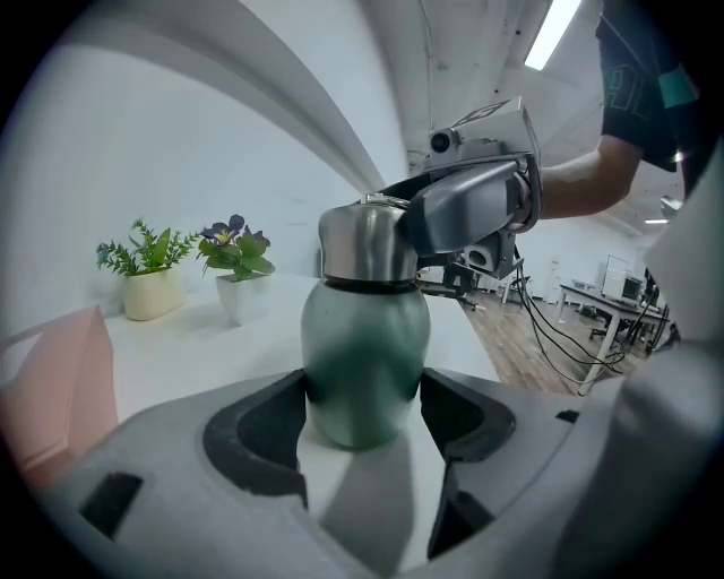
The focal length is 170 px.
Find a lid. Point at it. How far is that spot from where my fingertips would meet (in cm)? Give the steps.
Where the fingertips would meet: pixel (372, 366), depth: about 11.0 cm
Lid: pixel (365, 245), depth: about 6.1 cm
Ahead = object depth - fingertip depth = 6.1 - 11.0 = -4.9 cm
Right of the fingertips: about -0.6 cm
Down from the fingertips: about -6.9 cm
Total distance = sqrt(ahead^2 + right^2 + down^2) = sqrt((-4.9)^2 + (-0.6)^2 + (-6.9)^2) = 8.5 cm
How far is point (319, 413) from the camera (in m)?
0.08
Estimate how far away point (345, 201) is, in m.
1.15
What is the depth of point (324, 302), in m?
0.07
